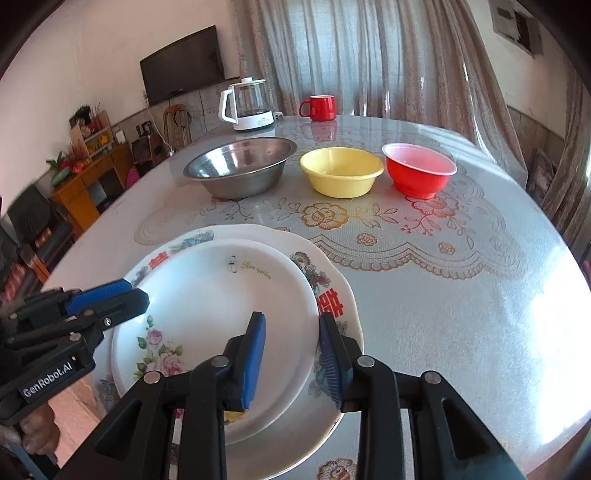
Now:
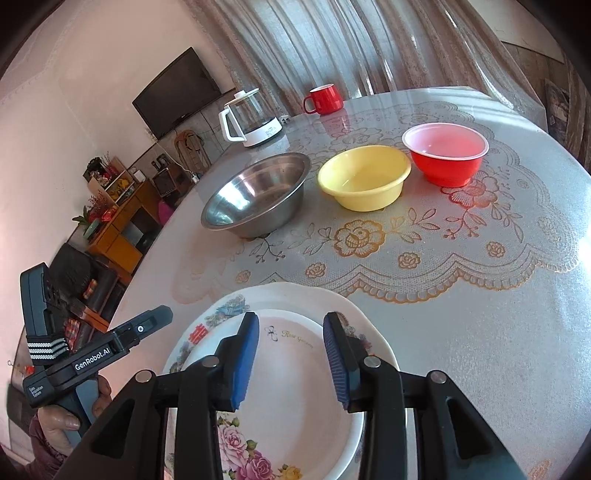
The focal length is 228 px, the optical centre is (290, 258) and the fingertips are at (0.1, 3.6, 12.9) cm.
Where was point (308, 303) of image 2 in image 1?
[275, 240]
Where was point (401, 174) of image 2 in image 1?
[374, 172]
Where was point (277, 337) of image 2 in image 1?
[237, 268]
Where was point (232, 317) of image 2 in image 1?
[198, 247]
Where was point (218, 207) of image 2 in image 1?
[202, 166]
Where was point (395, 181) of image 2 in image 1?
[368, 175]
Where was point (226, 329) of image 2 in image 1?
[190, 258]
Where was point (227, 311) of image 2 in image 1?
[195, 242]
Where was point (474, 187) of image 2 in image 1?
[436, 202]
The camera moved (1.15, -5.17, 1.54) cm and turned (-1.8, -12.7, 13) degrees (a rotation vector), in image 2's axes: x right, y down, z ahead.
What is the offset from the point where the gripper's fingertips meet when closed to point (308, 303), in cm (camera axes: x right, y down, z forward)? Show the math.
In image 1: (275, 240)
Lens distortion: small
Without the rotation = (275, 240) rotated by (1.8, 12.7, -13) degrees = (321, 231)
Shift in y = 231 - 303 = -72 px
Pixels from centre = 231 - 258 = -27 px
Depth = (focal length * move down - pixels from centre * move ahead) / shift = (228 * (-5.17) - (-27) * 1.54) / (-72) = (-1178.76 - (-41.58)) / (-72) = -1137.18 / (-72) = 15.8 cm
Right of the camera = (x - centre x) * depth / focal length = (308 - 290) * 15.8 / 228 = 1.2 cm
Down from the camera = (y - centre y) * depth / focal length = (303 - 258) * 15.8 / 228 = 3.1 cm
Offset = (right, down, depth) - fingertips = (1.2, 3.1, 15.8) - (0.1, 3.6, 12.9) = (1.1, -0.5, 2.9) cm
Would closing now pinch that exact spot? no
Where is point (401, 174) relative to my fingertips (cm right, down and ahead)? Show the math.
In image 1: (374, 172)
Lens distortion: large, but it has little effect on this depth
Without the rotation = (374, 172) rotated by (1.8, 12.7, -13) degrees = (413, 129)
Shift in y = 129 - 174 = -45 px
Pixels from centre = 129 - 258 = -129 px
Depth = (focal length * move down - pixels from centre * move ahead) / shift = (228 * (-5.17) - (-129) * 1.54) / (-45) = (-1178.76 - (-198.66)) / (-45) = -980.1 / (-45) = 21.8 cm
Right of the camera: about 12.3 cm
Down from the camera: about -9.3 cm
Offset = (right, down, depth) - fingertips = (12.3, -9.3, 21.8) - (0.1, 3.6, 12.9) = (12.2, -12.9, 8.9) cm
Would closing now pinch that exact spot? no
